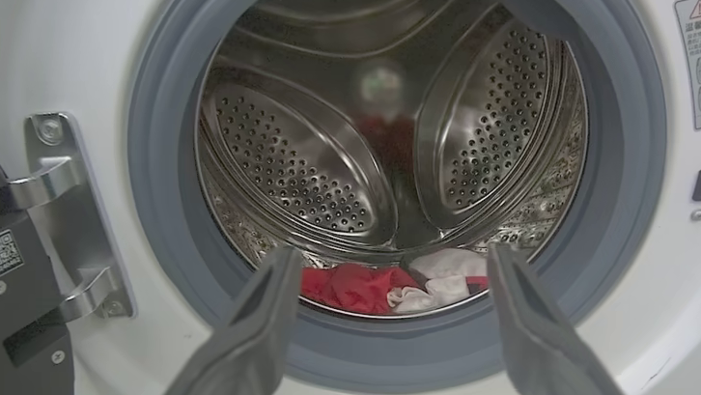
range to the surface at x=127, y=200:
12.6 inches
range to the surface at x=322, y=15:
24.7 inches
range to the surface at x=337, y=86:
26.3 inches
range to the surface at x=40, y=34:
11.1 inches
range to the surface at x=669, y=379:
13.4 inches
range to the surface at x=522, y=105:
27.0 inches
